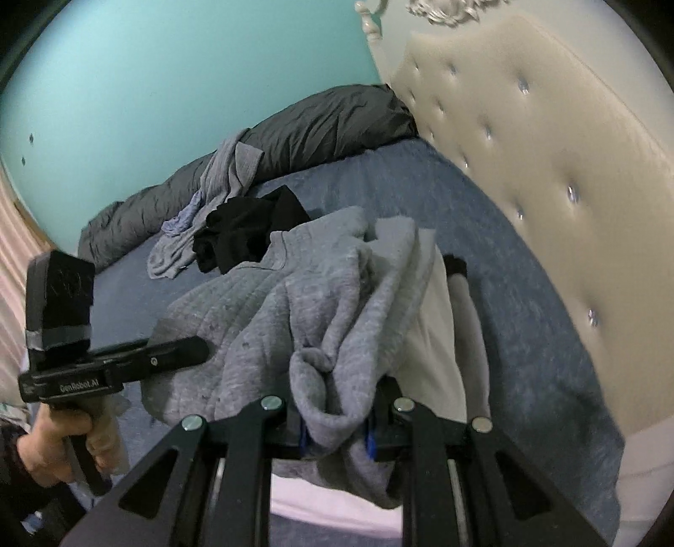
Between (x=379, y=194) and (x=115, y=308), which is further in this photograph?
(x=115, y=308)

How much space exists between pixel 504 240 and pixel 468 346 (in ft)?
0.76

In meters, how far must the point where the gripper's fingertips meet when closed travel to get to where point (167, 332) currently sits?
0.12

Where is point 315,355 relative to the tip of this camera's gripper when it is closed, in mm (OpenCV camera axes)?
(-9, -11, -32)

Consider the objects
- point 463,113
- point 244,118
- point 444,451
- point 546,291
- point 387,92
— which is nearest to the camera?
point 444,451

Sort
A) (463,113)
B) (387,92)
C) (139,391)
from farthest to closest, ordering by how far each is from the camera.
(387,92)
(139,391)
(463,113)

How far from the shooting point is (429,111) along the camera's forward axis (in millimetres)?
510

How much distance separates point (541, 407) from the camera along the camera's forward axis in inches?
7.08

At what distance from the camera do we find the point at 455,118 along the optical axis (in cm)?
39.5

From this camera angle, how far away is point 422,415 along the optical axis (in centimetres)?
7.0

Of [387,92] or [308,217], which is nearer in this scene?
[308,217]

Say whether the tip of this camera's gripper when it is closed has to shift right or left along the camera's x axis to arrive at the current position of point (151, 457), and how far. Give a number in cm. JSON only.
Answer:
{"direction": "left", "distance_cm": 5.3}

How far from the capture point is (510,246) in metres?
0.32

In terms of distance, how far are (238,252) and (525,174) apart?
19.09 inches

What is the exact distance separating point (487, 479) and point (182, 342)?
6.78 inches

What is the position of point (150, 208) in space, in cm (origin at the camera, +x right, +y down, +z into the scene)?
(-79.9, -35.1, 86.8)

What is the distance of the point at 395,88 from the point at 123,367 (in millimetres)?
984

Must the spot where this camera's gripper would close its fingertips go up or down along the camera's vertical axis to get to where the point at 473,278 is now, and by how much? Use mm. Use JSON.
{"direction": "up", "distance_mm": 51}

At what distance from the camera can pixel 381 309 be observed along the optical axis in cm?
10.0

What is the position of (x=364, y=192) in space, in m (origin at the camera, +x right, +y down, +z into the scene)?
(0.069, -0.234, 0.592)

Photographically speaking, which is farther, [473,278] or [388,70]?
[388,70]

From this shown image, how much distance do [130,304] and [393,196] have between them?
85.4 centimetres

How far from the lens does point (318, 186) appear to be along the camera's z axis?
698 millimetres

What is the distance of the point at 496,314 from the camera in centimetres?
26.9

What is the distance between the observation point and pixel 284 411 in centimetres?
7.6

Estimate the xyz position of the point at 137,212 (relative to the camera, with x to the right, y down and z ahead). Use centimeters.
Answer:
(-88.6, -34.4, 87.6)

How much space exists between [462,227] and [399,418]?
0.40m
